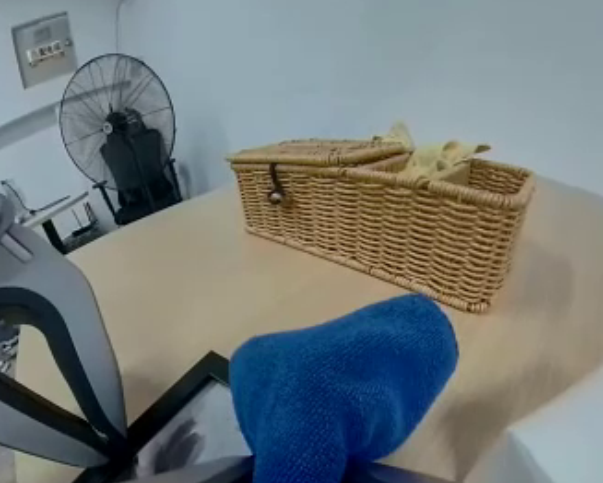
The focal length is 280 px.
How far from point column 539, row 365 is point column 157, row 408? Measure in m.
0.240

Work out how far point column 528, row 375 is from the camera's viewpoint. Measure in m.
0.131

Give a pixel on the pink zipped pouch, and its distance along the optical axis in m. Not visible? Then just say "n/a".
n/a

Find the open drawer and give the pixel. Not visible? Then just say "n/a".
n/a

